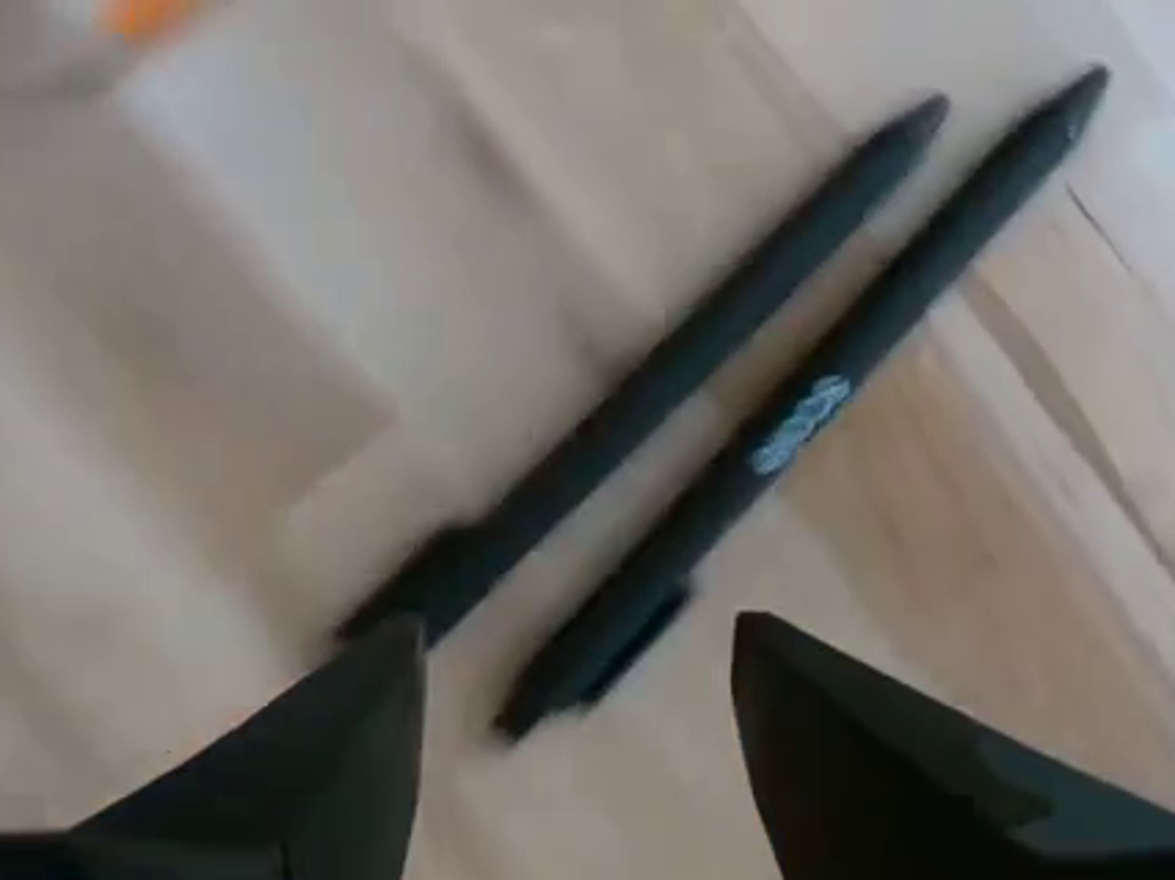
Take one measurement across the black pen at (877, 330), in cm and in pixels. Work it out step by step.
Real span: about 14.8 cm
Edges: (514, 738), (1107, 73)
Span in pixels = sqrt((1107 - 514)^2 + (738 - 73)^2) = 891 px
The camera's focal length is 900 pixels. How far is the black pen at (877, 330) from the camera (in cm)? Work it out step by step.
Depth = focal length * real span / span in pixels = 900 * 14.8 / 891 = 14.9 cm
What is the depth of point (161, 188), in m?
0.148
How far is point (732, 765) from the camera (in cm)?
15.7
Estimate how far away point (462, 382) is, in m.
0.151
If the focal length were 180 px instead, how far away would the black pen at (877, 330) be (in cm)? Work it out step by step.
Depth = focal length * real span / span in pixels = 180 * 14.8 / 891 = 3.0 cm
